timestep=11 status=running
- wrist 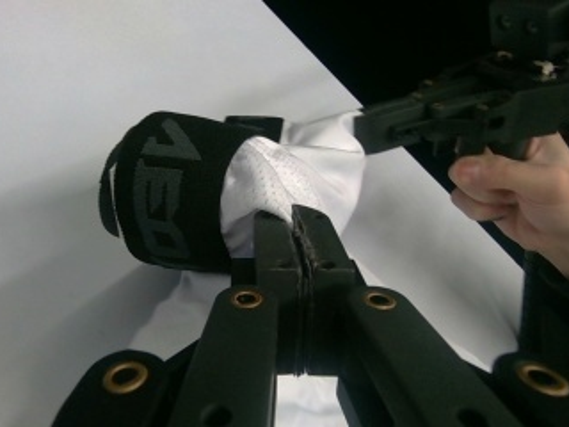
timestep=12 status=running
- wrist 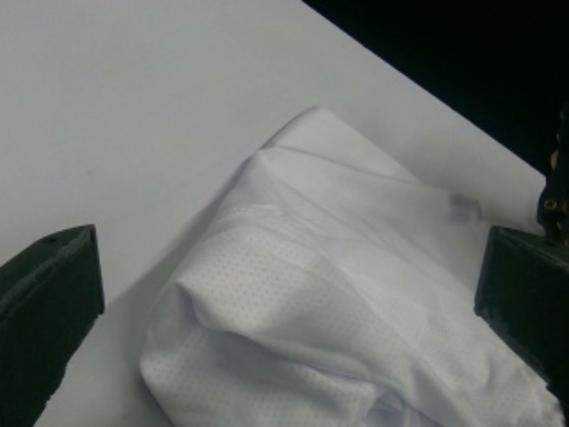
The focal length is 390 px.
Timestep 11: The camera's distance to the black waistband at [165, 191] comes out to 117 millimeters.
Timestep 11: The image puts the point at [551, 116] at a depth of 230 millimeters.
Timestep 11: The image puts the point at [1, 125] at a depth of 194 millimeters.
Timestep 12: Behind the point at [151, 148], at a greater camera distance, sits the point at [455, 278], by 51 millimeters.
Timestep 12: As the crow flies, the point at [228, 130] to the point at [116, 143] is 71 millimeters.
